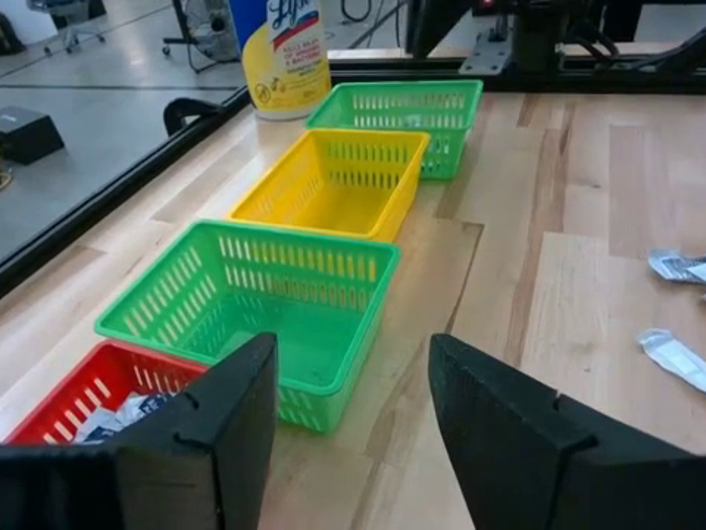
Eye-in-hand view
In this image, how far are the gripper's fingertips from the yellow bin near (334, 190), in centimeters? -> Close to 34.9 cm.
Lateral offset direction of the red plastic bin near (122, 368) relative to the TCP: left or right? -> Left!
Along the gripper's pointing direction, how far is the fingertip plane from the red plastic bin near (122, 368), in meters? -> Roughly 0.130 m.
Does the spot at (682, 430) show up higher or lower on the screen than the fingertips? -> The spot at (682, 430) is lower in the 2D image.
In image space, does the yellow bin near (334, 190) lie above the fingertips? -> Yes.
